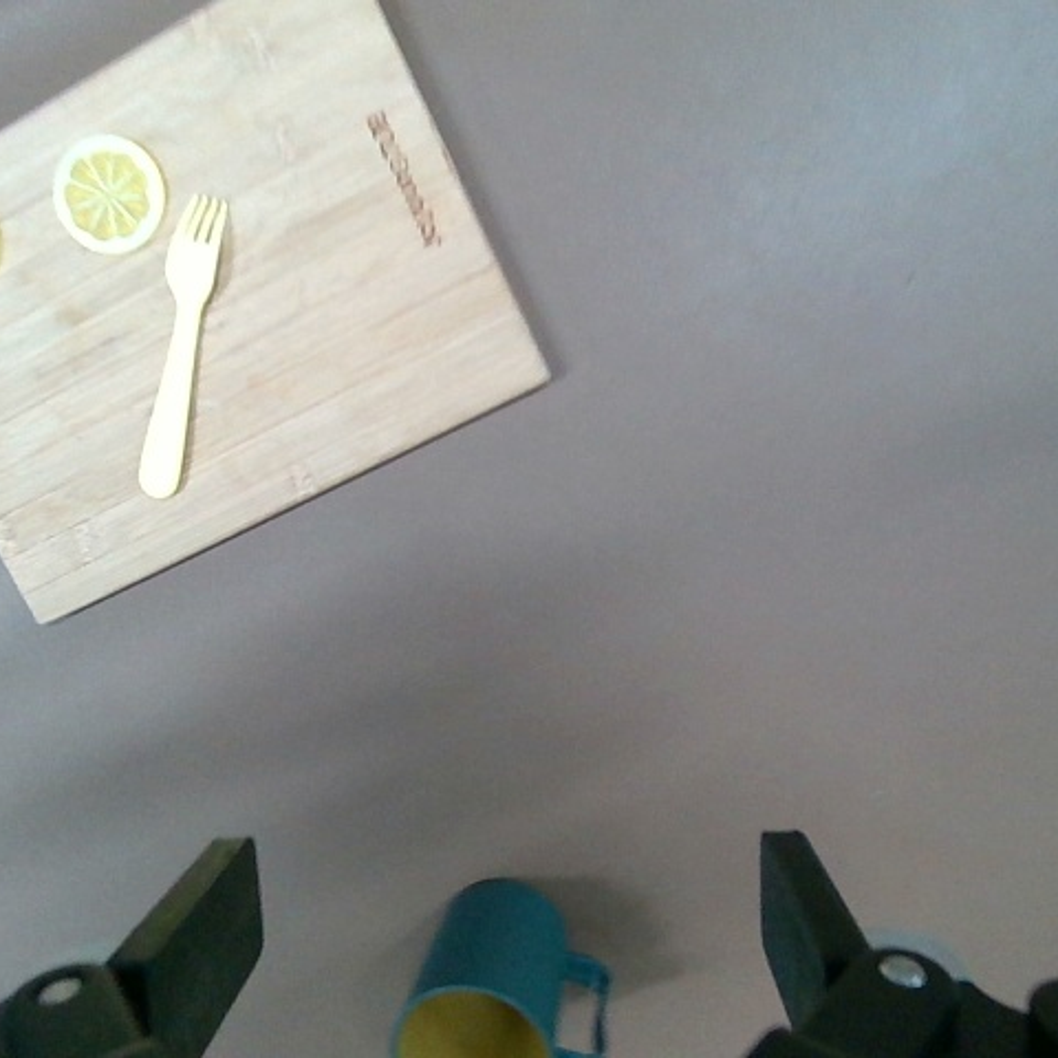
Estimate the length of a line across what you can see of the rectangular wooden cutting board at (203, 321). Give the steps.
Physical size ≈ 23.2 cm
Edges: (87, 82), (292, 504)
Size in the image = sqrt((292 - 87)^2 + (504 - 82)^2) = 469 px
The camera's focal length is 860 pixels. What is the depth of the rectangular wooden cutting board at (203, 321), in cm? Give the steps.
Distance from the camera = focal length * physical size / size in the image = 860 * 23.2 / 469 = 42.5 cm
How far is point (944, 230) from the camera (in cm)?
41.4
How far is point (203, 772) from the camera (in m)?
0.505
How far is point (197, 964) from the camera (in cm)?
12.4
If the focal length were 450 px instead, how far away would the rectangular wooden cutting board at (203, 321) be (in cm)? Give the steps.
Distance from the camera = focal length * physical size / size in the image = 450 * 23.2 / 469 = 22.3 cm
